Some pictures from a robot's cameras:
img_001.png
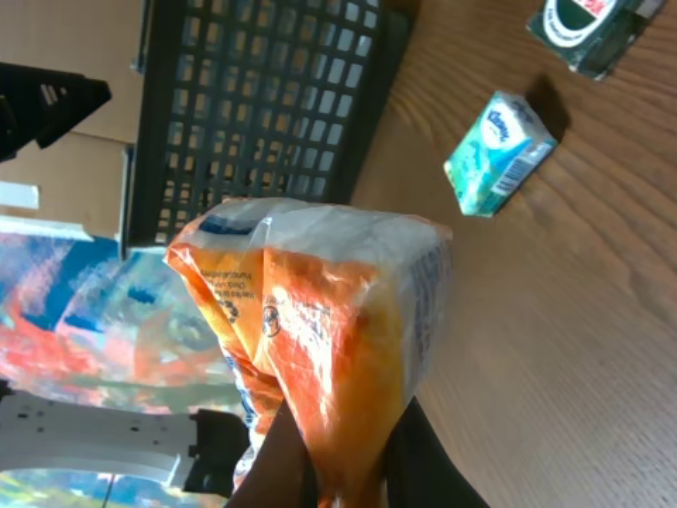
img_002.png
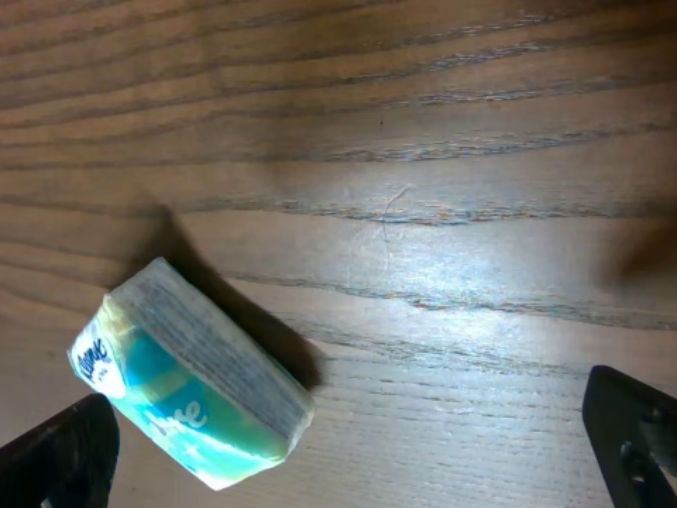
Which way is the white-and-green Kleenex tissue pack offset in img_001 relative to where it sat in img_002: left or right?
Right
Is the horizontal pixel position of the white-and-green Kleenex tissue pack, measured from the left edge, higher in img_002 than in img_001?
No
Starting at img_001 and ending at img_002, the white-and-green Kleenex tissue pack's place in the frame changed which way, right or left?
Left
